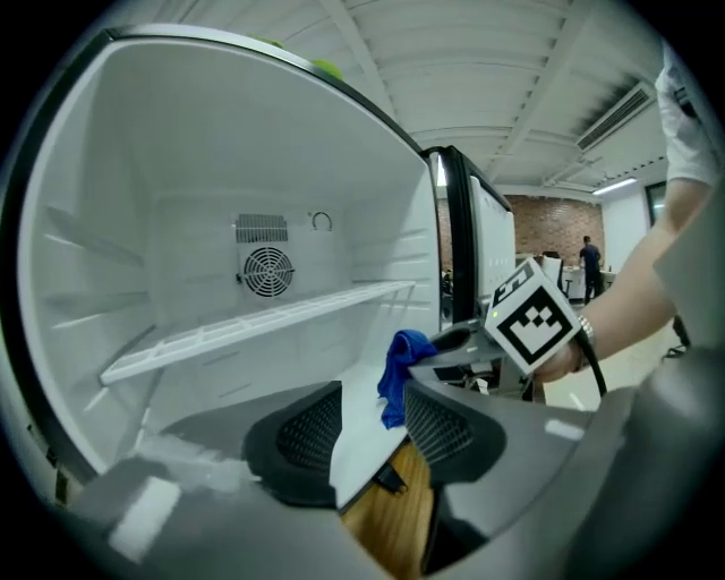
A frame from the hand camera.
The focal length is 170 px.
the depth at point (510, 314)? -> 11.6 centimeters
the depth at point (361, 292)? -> 21.3 centimeters
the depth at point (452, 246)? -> 24.8 centimeters
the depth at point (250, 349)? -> 24.1 centimeters
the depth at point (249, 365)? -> 23.7 centimeters
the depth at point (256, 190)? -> 22.4 centimeters
